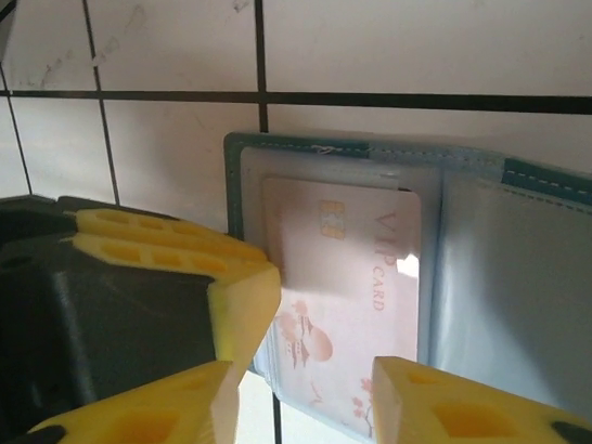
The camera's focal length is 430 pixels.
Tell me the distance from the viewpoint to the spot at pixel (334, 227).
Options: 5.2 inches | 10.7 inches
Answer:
5.2 inches
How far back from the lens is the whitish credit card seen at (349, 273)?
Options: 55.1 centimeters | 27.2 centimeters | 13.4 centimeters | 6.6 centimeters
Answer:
13.4 centimeters
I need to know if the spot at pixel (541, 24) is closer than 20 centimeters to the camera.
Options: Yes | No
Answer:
Yes
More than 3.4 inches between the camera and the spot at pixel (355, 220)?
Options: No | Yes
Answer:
Yes
